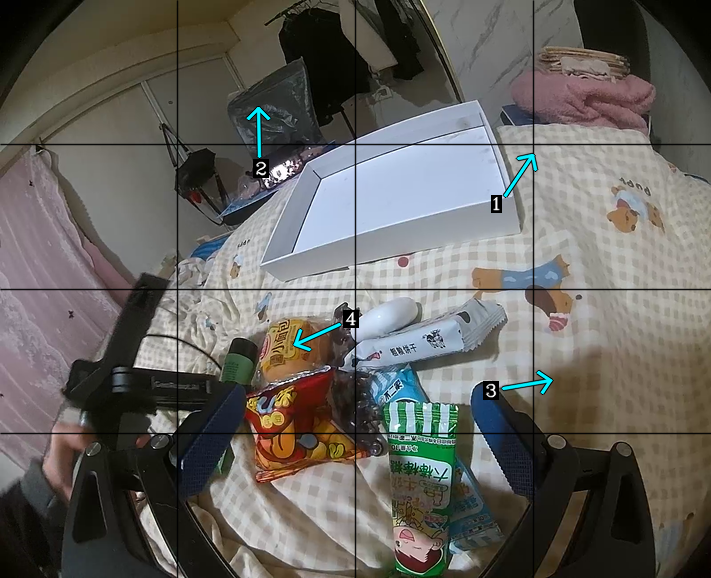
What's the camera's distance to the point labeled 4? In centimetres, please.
21.2cm.
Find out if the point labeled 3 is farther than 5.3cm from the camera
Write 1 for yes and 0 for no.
1
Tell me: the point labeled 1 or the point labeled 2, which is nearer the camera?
The point labeled 1.
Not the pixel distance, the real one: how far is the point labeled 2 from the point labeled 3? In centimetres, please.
142.7cm.
